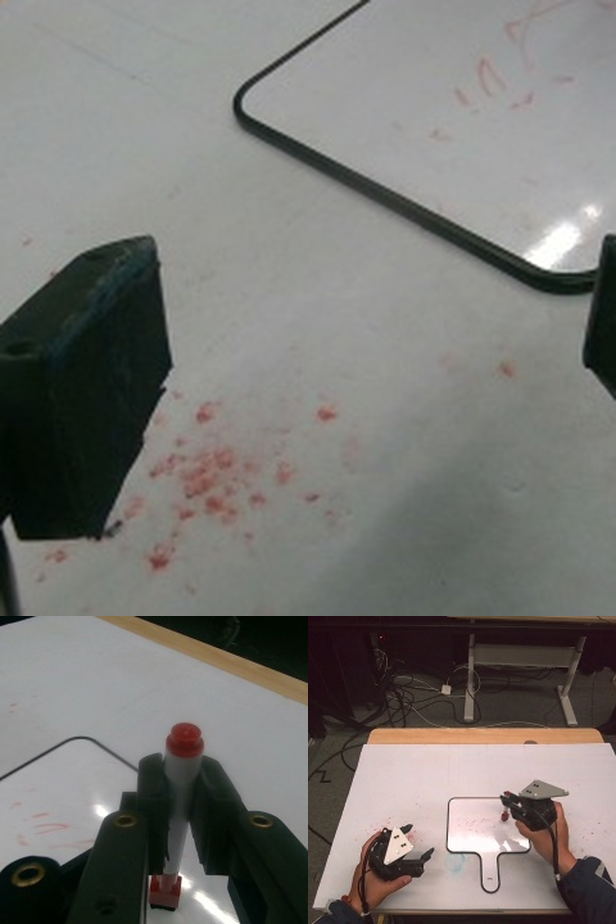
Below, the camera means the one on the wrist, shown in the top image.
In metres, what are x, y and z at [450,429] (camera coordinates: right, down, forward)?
(0.034, 0.029, 0.142)

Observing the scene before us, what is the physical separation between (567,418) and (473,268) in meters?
0.049

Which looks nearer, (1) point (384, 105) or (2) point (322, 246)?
(2) point (322, 246)

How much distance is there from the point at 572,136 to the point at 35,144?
20.9 cm

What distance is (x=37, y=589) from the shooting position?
0.144 m

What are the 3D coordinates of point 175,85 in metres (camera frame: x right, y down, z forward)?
(-0.055, -0.093, 0.262)

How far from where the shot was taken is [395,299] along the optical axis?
0.168 m

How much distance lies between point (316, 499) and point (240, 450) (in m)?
0.024

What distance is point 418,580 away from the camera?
0.408 ft

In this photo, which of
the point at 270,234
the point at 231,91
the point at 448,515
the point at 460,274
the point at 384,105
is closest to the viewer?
the point at 448,515

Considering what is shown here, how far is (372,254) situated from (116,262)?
0.097 m

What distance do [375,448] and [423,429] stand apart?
0.040ft

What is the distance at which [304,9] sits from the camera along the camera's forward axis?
27.6 centimetres

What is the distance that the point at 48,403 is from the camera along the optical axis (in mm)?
74

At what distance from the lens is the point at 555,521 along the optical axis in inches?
4.89

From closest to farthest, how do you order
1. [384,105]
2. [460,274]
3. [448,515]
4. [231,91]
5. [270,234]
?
[448,515]
[460,274]
[270,234]
[384,105]
[231,91]

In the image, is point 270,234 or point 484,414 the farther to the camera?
point 270,234

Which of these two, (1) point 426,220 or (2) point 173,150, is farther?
(2) point 173,150

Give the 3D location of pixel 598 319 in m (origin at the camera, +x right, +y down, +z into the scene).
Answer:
(0.050, 0.002, 0.102)

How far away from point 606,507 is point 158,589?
99mm

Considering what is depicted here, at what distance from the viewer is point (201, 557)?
0.455ft

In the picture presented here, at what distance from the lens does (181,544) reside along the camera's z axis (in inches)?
5.57

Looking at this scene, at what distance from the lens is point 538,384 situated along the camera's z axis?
0.470 ft
